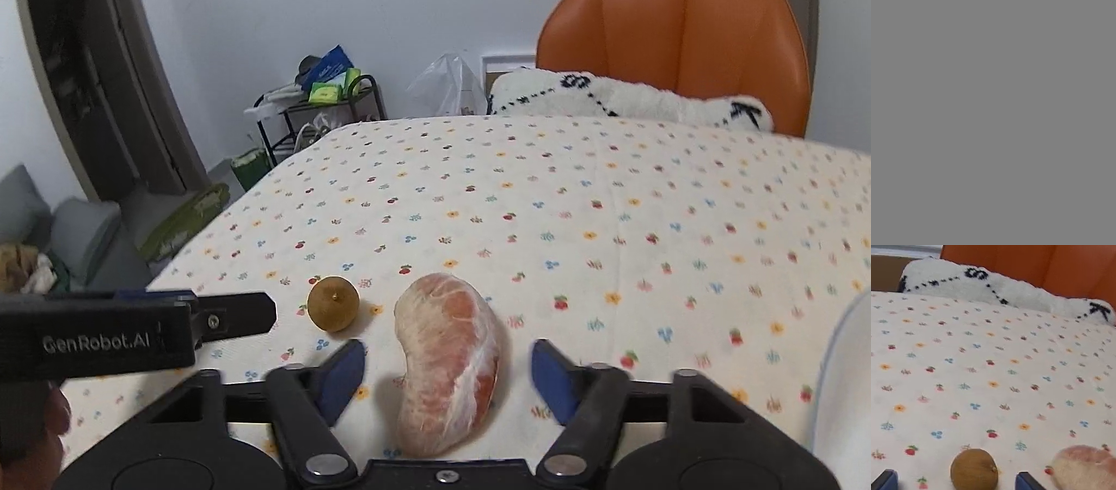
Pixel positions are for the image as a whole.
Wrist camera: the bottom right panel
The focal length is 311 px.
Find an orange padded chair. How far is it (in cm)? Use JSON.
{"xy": [1045, 247], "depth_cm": 65.5}
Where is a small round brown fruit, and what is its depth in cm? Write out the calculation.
Location: (974, 475)
Endpoints: (953, 485), (996, 465)
Size in the image = √((996 - 953)² + (485 - 465)²) = 47 px
Actual size ≈ 2.5 cm
Distance = focal length · actual size / size in the image = 311 · 2.5 / 47 = 16.5 cm
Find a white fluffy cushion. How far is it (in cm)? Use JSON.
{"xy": [1003, 291], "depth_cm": 61.1}
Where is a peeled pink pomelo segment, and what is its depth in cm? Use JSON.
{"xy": [1091, 470], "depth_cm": 16.9}
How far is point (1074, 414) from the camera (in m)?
0.239
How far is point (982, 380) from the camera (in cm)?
25.3
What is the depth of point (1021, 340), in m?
0.321
